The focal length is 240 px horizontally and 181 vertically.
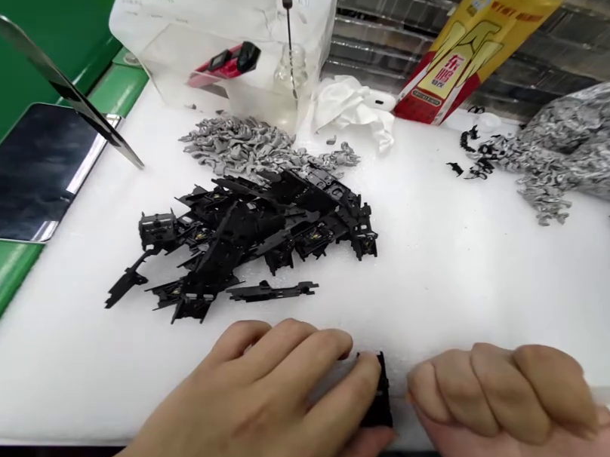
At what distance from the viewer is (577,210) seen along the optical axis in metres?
0.255

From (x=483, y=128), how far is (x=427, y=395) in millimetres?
392

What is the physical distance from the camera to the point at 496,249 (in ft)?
0.729

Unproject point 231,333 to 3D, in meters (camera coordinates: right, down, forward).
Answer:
(-0.044, 0.084, 0.139)

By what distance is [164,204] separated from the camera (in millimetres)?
194

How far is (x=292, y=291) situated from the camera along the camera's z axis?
0.538 ft

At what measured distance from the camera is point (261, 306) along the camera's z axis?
17.0 centimetres

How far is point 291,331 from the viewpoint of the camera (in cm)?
12.9

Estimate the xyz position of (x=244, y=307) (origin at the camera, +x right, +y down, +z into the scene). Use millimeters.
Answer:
(-43, 76, 168)

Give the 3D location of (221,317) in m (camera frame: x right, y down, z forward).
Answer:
(-0.058, 0.083, 0.164)

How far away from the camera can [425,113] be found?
271 millimetres

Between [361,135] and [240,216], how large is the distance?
0.182m

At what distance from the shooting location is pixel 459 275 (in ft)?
0.673

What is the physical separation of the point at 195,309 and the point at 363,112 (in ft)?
0.867

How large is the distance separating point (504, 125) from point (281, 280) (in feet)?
1.312

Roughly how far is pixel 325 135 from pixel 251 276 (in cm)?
19.5

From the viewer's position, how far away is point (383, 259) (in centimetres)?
20.2

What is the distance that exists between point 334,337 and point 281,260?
7.7cm
